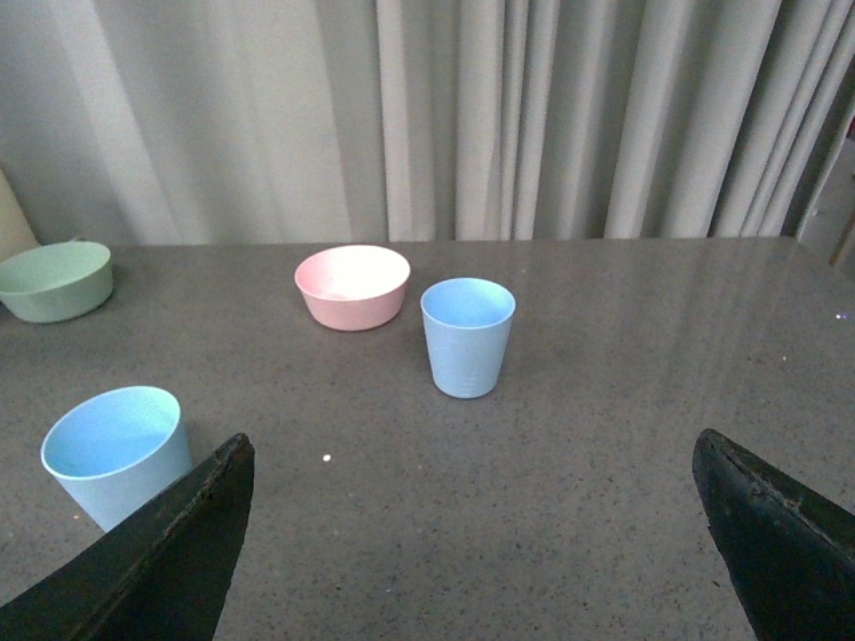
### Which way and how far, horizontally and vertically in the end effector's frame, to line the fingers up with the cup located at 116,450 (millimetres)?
left by 217 mm, down by 179 mm

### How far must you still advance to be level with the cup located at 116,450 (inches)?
7.4 in

